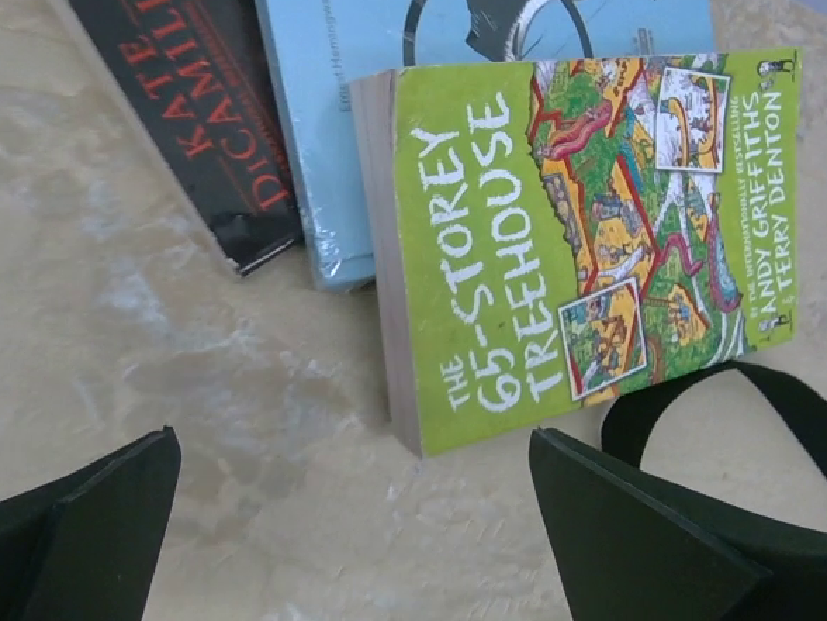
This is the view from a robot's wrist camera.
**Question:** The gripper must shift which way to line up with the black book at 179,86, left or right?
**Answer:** Left

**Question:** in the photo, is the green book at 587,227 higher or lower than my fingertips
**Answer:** Higher

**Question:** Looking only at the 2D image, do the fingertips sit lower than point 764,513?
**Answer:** No

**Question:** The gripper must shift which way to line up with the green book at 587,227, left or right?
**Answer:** Right

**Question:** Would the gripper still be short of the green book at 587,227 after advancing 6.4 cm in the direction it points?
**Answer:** Yes

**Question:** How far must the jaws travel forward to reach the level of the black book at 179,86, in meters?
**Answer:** 0.116 m

